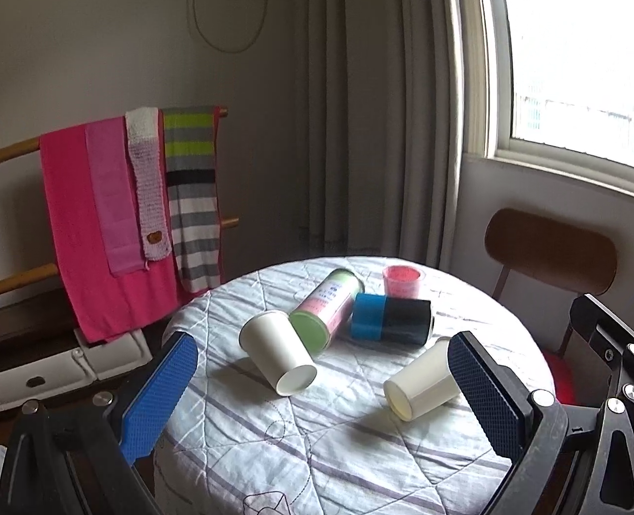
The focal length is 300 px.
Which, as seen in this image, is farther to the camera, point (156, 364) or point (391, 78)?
point (391, 78)

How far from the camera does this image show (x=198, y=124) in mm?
1030

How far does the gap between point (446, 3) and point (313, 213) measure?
43.93 inches

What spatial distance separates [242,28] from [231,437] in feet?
5.595

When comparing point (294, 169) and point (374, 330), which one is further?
point (294, 169)

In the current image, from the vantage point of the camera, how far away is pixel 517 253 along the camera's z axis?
774 mm

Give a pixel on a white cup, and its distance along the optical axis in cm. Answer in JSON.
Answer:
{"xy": [278, 356], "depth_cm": 32.1}

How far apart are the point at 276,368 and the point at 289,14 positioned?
1841 millimetres

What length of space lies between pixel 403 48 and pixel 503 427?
1.152 m

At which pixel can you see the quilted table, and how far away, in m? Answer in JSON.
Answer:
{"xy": [328, 464], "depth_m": 0.242}

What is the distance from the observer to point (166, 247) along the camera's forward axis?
104.7cm

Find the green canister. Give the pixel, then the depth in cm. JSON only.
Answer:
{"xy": [325, 314], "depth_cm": 39.1}

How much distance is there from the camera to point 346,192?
1.340 meters

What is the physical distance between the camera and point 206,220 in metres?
1.138

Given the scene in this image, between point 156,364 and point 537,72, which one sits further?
point 537,72

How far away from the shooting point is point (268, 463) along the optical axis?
0.241 m

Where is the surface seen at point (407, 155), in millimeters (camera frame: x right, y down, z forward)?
(318, -358, 989)

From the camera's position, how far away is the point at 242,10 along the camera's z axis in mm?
1168

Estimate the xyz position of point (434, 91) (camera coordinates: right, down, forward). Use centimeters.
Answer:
(38.7, -54.6, 83.8)

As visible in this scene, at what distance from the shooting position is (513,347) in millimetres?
372
